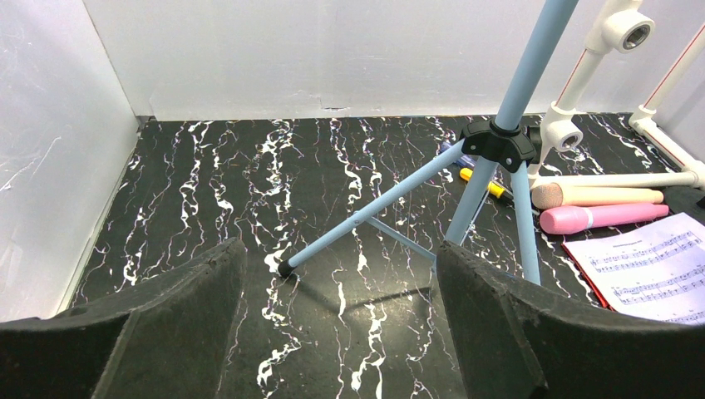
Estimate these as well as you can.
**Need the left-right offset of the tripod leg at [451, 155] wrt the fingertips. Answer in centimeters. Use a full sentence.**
With respect to the gripper tips, the lateral displacement of the tripod leg at [451, 155] is 9.9 centimeters to the right.

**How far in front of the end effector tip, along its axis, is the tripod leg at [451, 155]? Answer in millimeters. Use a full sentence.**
Moving straight along its axis, the tool tip reaches the level of the tripod leg at [451, 155] after 161 millimeters.

